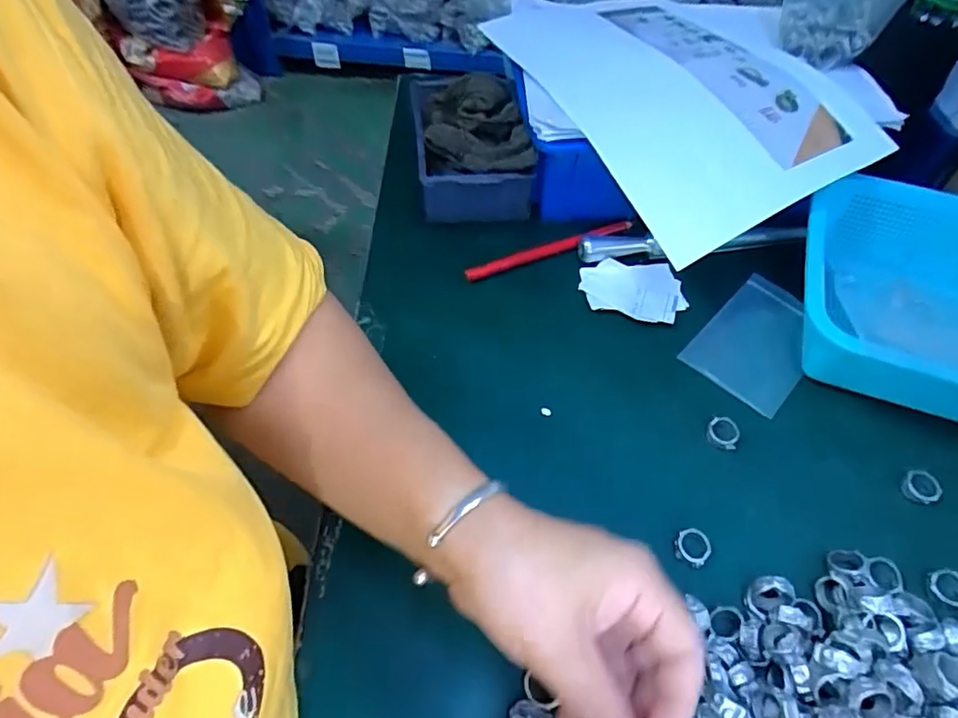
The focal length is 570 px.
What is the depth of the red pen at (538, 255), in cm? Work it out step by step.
Opposite edges: (464, 278), (630, 223)
Actual span across the view ≈ 14.5 cm
Span in the image = √((630 - 464)² + (278 - 223)²) = 175 px
Distance from the camera = focal length × actual span / span in the image = 570 × 14.5 / 175 = 47.2 cm
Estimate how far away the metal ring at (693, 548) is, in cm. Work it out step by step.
Opposite edges: (693, 527), (693, 568)
Actual span across the view ≈ 2.5 cm
Span in the image = 568 - 527 = 41 px
Distance from the camera = focal length × actual span / span in the image = 570 × 2.5 / 41 = 34.8 cm
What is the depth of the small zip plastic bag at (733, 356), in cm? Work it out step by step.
Opposite edges: (788, 292), (722, 389)
Actual span across the view ≈ 9.1 cm
Span in the image = √((788 - 722)² + (389 - 292)²) = 117 px
Distance from the camera = focal length × actual span / span in the image = 570 × 9.1 / 117 = 44.3 cm
